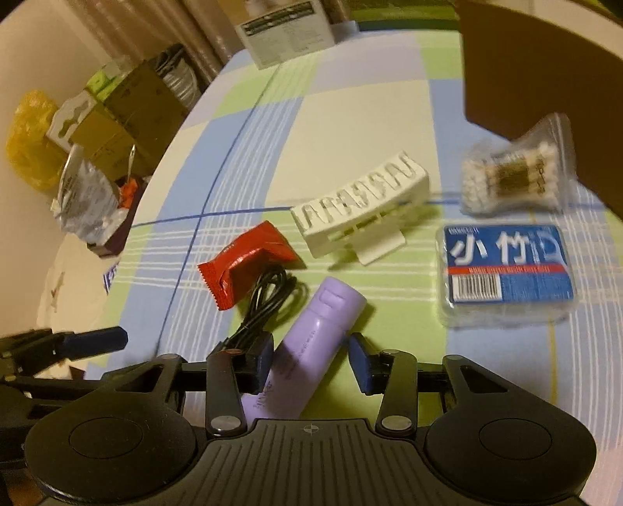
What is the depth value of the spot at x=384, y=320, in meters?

I'd say 0.172 meters.

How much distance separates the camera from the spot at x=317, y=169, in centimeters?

24.6 centimeters, roughly.

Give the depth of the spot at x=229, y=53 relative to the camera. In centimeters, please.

About 112.1 centimeters.

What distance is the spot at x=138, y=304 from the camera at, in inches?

10.1 inches.

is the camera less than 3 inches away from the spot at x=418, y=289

no

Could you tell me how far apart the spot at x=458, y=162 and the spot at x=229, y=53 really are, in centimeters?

Somewhere around 145.4 centimeters.

